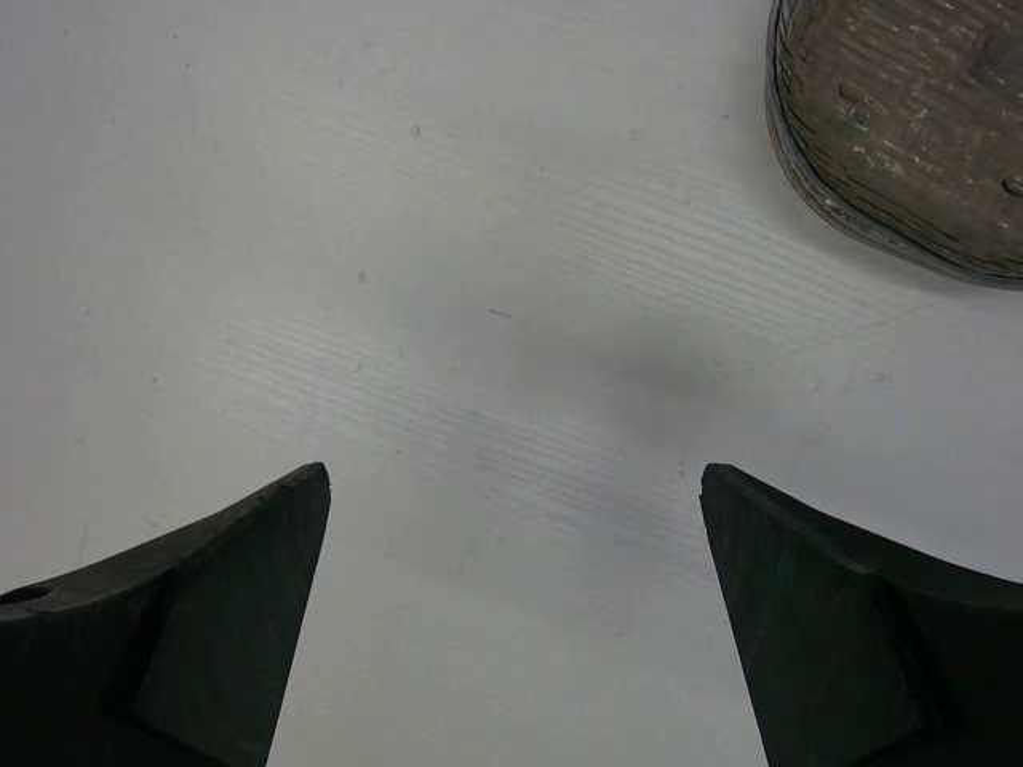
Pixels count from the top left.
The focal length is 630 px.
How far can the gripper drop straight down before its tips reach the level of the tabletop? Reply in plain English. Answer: The tool tip's height over the tabletop is 112 millimeters.
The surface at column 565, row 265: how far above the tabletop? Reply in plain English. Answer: Measured up from the tabletop, the surface at column 565, row 265 is at 0 millimeters.
